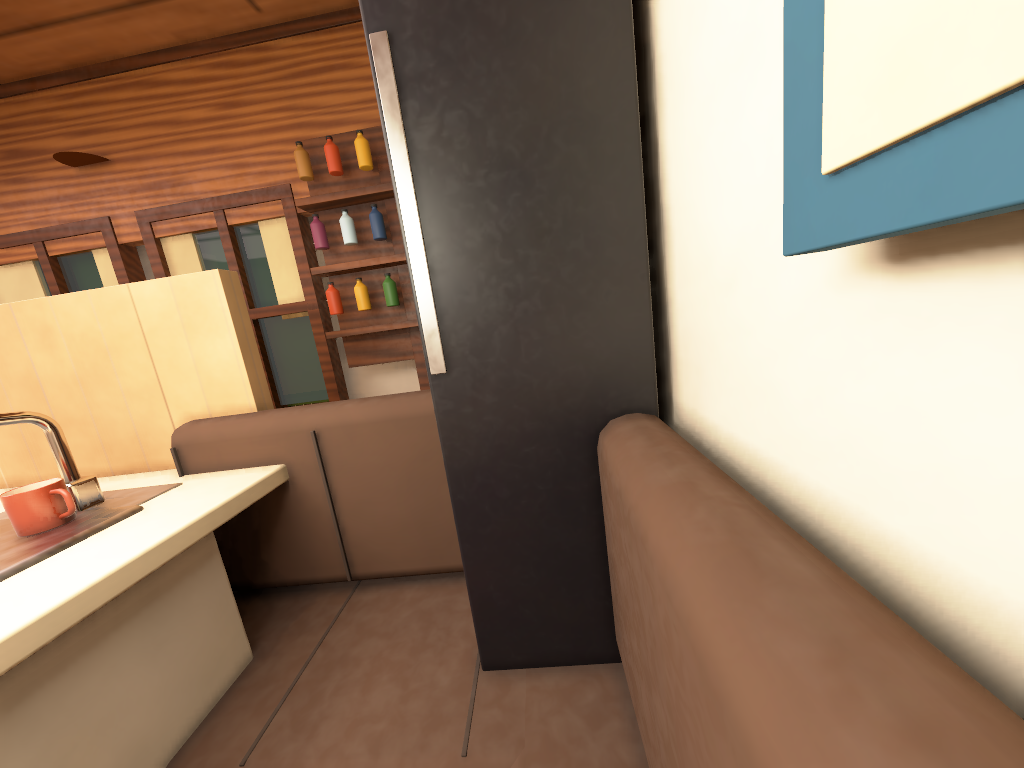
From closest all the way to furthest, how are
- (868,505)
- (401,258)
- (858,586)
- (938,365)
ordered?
(938,365), (858,586), (868,505), (401,258)

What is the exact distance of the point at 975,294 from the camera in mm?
195

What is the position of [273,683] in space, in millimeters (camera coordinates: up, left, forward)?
(-697, 555, 836)

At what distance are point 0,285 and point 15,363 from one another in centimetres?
145.3

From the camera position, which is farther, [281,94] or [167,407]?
[281,94]

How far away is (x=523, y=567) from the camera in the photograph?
0.739 metres

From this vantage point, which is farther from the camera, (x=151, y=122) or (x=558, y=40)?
(x=151, y=122)

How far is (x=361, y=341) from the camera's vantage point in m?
1.707

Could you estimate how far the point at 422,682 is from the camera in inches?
31.04

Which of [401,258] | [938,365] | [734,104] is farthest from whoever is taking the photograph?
[401,258]

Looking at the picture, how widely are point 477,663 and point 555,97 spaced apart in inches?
44.27

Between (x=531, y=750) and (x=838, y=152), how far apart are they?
906 mm

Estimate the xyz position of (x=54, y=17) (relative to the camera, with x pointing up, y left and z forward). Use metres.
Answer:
(1.414, 1.765, 1.385)

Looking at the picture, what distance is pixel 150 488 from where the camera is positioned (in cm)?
97.6

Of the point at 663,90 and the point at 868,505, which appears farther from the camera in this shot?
the point at 663,90

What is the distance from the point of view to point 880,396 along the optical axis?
258 mm

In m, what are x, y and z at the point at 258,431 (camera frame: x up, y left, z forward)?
(-0.136, 0.726, 1.028)

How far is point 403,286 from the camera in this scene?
164.2cm

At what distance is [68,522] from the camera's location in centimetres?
79.4

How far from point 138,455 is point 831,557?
168.6 cm

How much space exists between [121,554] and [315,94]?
1.865m

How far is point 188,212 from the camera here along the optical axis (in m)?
1.719

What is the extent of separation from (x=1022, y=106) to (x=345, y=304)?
1843 mm
